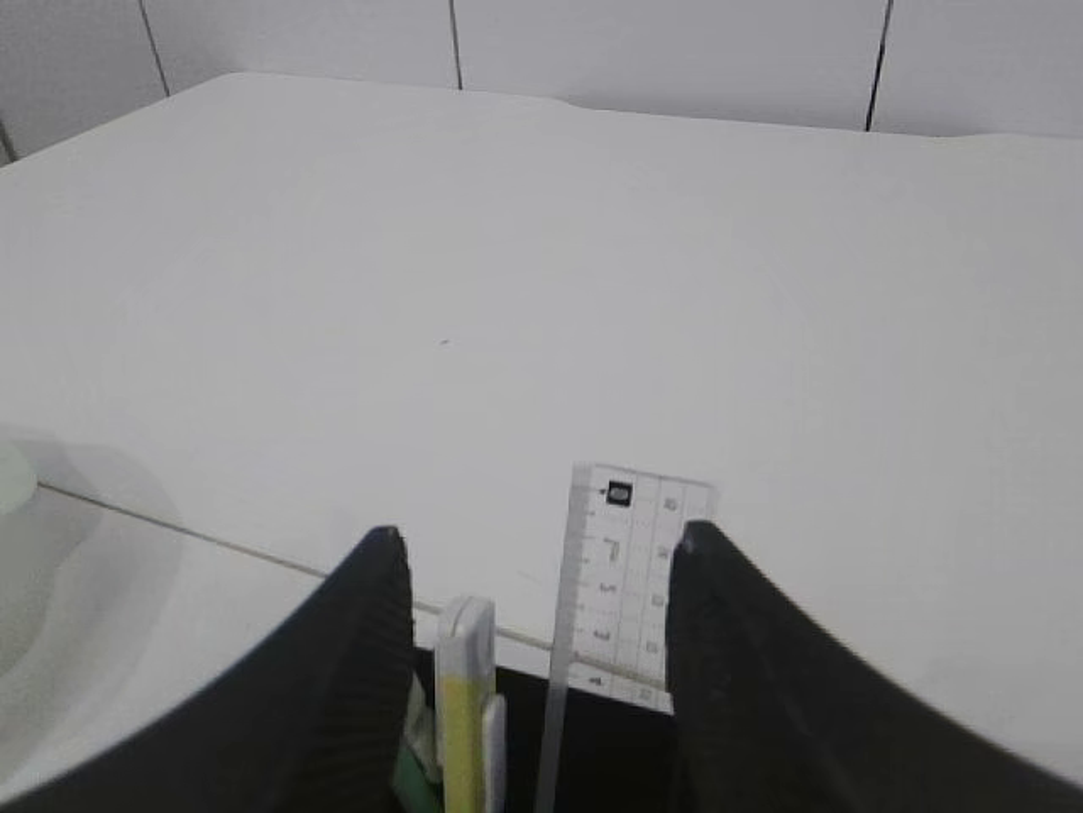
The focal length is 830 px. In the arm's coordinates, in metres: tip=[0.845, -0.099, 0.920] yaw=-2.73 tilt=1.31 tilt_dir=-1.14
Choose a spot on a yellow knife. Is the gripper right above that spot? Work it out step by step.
Yellow knife: pixel (461, 680)
Spot straight below the gripper: (552, 804)
Gap right in the image: about -0.017 m
Gap up in the image: about 0.013 m
Image right, in the arm's axes = (cos(yaw), sin(yaw)) = (cos(-2.73), sin(-2.73)) = (-0.916, -0.400)
Image up, in the arm's axes = (-sin(yaw), cos(yaw)) = (0.400, -0.916)
Move = gap right * image right + gap up * image up = -0.017 * (-0.916, -0.400) + 0.013 * (0.400, -0.916) = (0.021, -0.005) m
New position = tip + move = (0.845, -0.099) + (0.021, -0.005) = (0.866, -0.104) m
Distance to move = sqrt(0.021^2 + (-0.005)^2) = 0.022 m
Lined up (within 0.02 m)? 0.022 >= 0.02, so no
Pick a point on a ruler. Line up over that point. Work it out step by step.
Ruler: pixel (625, 585)
Spot straight below the gripper: (552, 804)
Gap right in the image: about 0.017 m
Gap up in the image: about 0.025 m
Image right, in the arm's axes = (cos(yaw), sin(yaw)) = (cos(-2.73), sin(-2.73)) = (-0.916, -0.400)
Image up, in the arm's axes = (-sin(yaw), cos(yaw)) = (0.400, -0.916)
Move = gap right * image right + gap up * image up = 0.017 * (-0.916, -0.400) + 0.025 * (0.400, -0.916) = (-0.006, -0.030) m
New position = tip + move = (0.845, -0.099) + (-0.006, -0.030) = (0.839, -0.129) m
Distance to move = sqrt((-0.006)^2 + (-0.030)^2) = 0.031 m
Already lined up (within 0.02 m)? 0.031 >= 0.02, so no
